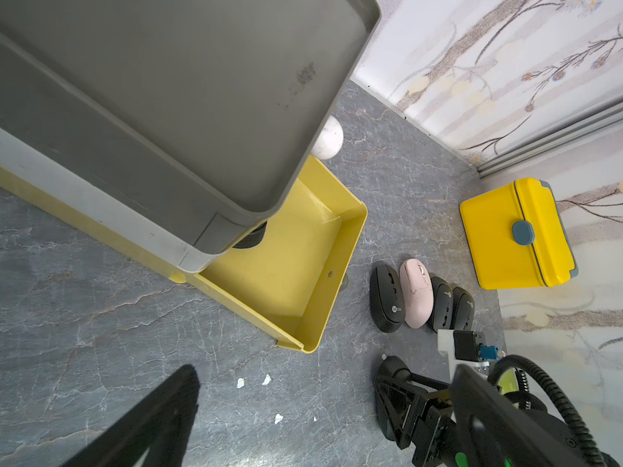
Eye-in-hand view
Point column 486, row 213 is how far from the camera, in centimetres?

58.7 cm

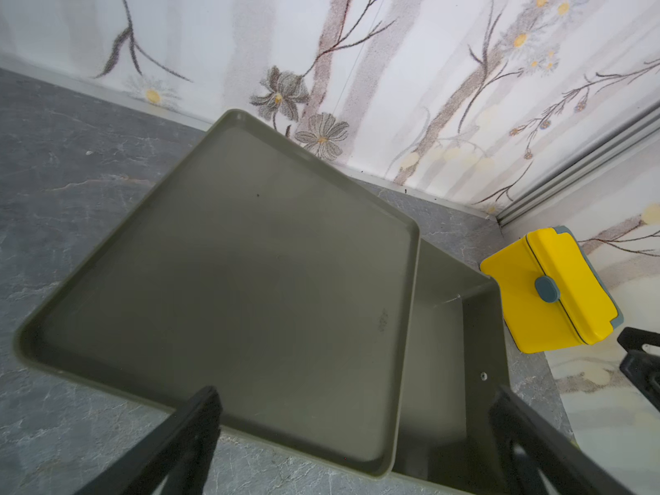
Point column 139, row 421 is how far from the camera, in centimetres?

29.2 cm

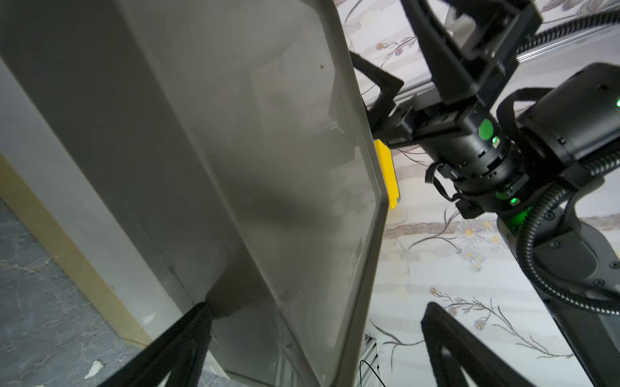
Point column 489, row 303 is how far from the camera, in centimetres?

54.8 cm

